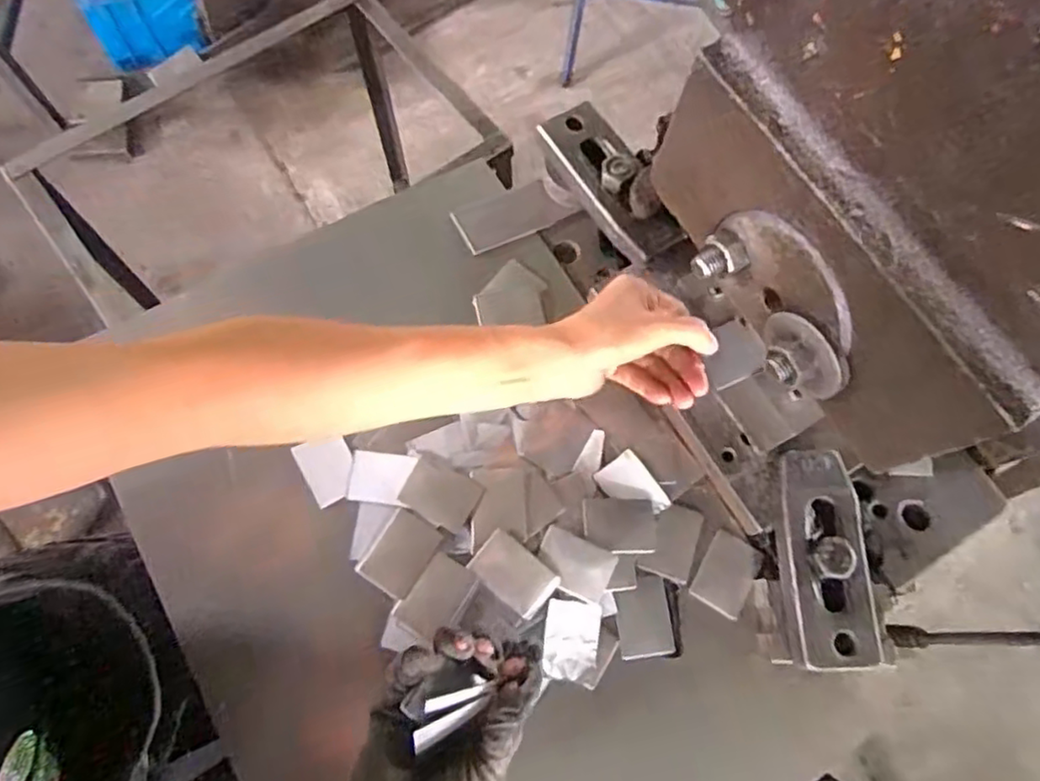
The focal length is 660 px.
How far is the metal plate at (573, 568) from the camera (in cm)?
42.4
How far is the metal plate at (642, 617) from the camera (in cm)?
42.8
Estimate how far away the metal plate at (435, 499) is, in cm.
43.5
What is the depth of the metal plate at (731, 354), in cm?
41.5
